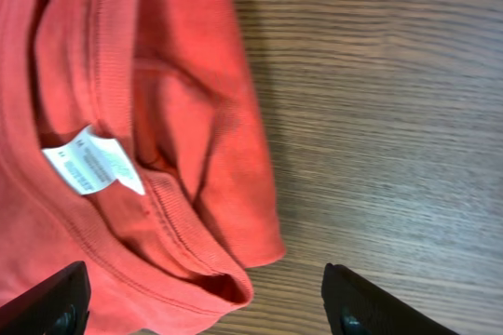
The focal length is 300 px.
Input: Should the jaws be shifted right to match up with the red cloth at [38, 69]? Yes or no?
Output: no
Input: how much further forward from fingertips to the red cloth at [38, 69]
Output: Still 5.4 cm.
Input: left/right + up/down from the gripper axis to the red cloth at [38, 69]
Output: It's 7.0 cm left and 5.7 cm up.
